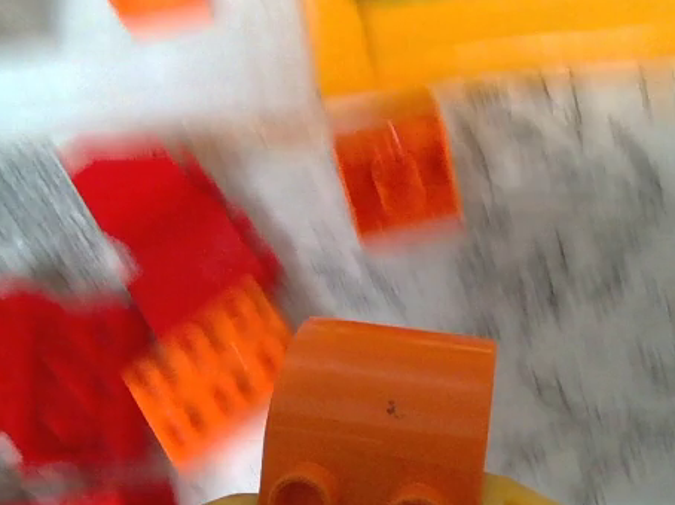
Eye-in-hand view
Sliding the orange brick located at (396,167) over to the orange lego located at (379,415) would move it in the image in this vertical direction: down.
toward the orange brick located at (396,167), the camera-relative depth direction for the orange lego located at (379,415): farther
